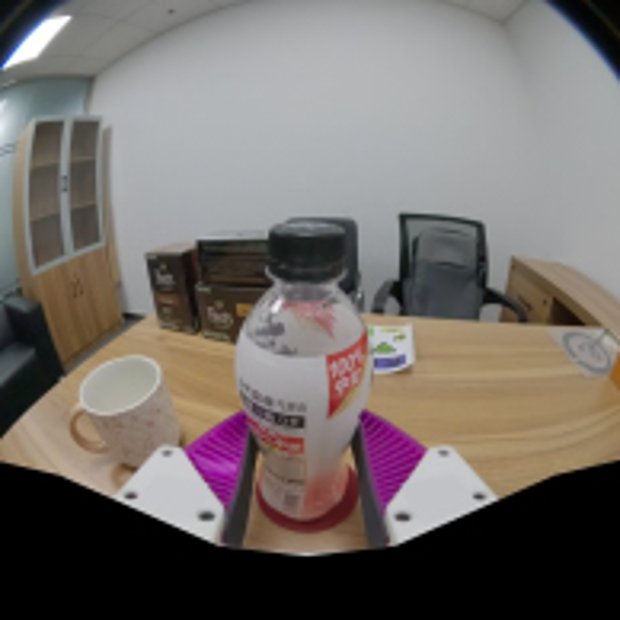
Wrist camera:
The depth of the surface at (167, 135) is 4.9 feet.
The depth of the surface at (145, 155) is 5.2 feet.
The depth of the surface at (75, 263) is 4.9 feet.
